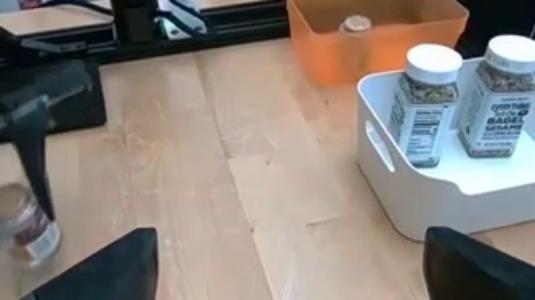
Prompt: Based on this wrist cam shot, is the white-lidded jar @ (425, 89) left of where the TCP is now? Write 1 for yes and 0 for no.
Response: 0

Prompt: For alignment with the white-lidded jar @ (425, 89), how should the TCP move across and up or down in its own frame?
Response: right: 13.9 cm and down: 4.2 cm

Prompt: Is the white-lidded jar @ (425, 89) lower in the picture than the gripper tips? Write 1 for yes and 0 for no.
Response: 0

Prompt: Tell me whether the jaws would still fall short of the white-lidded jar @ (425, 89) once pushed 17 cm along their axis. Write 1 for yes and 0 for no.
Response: 1

